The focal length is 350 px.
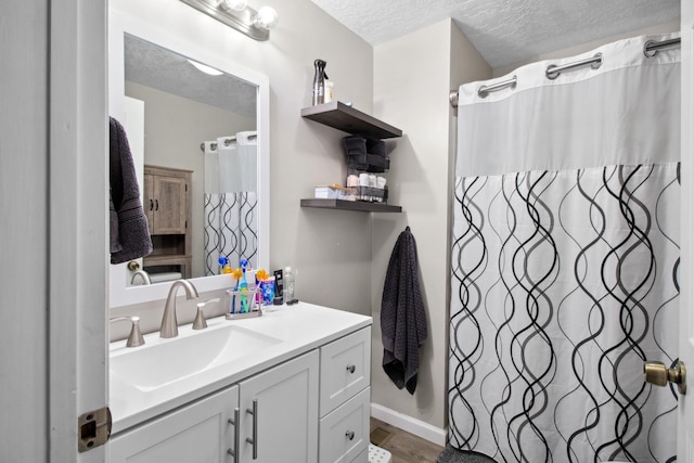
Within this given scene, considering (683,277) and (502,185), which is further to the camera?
(502,185)

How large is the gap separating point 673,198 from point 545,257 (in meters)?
0.52

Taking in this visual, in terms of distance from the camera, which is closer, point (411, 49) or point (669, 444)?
point (669, 444)

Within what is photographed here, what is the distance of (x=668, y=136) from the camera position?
1428 millimetres

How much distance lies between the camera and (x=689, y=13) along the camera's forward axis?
2.56 feet

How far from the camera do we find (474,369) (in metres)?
1.87

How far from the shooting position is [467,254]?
1.89 metres

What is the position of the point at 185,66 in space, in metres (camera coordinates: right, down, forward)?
(-0.60, -0.61, 1.29)

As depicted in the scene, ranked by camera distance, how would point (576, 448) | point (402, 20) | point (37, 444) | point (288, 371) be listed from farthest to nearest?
1. point (402, 20)
2. point (576, 448)
3. point (288, 371)
4. point (37, 444)

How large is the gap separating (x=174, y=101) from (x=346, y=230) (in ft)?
3.60

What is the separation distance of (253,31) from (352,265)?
1292mm

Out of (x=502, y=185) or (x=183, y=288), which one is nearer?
(x=183, y=288)

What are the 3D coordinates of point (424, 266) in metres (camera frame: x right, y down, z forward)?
(0.45, 0.20, 2.04)

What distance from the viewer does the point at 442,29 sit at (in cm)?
193

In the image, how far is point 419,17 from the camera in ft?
6.27

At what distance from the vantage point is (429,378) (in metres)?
2.03

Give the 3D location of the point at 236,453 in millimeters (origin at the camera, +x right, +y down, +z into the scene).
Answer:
(-281, 568, 893)

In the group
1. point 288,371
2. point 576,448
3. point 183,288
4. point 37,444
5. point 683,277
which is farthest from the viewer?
point 576,448

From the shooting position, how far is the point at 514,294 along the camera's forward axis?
1.75 meters

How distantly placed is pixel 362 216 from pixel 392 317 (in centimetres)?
63

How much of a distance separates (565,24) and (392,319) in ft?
6.28

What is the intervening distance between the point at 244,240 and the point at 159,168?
0.43m

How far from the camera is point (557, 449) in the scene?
5.40 feet
